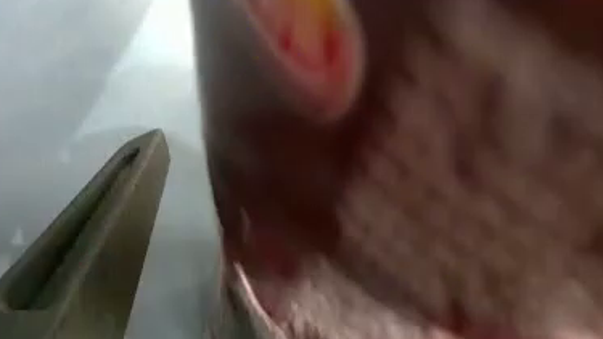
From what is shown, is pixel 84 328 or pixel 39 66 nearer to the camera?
pixel 84 328

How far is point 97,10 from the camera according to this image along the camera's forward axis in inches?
10.44

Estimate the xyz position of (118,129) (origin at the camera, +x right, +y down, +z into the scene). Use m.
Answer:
(-0.078, -0.017, 0.234)

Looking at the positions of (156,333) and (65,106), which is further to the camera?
(65,106)

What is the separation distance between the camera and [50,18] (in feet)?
0.85

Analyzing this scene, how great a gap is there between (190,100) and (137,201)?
14.3 cm

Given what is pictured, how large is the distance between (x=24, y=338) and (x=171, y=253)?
13.7 cm

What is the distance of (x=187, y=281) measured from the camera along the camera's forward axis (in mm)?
206

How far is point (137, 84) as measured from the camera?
246 mm

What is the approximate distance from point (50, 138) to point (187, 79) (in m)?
0.06

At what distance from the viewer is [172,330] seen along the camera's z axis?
0.20 meters

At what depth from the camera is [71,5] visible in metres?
0.26

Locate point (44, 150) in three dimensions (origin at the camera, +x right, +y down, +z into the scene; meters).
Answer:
(-0.105, -0.008, 0.225)

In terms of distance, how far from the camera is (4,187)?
216 millimetres

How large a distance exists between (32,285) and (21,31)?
206 millimetres

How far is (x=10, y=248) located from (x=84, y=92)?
74 millimetres

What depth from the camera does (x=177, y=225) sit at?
21.5 cm

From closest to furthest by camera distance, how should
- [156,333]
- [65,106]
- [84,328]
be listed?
1. [84,328]
2. [156,333]
3. [65,106]

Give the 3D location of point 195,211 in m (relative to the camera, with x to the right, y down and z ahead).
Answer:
(-0.043, 0.017, 0.219)

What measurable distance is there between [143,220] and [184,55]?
16.0 centimetres

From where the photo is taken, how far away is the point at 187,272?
0.21 meters

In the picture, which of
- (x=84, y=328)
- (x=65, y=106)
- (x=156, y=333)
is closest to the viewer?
(x=84, y=328)
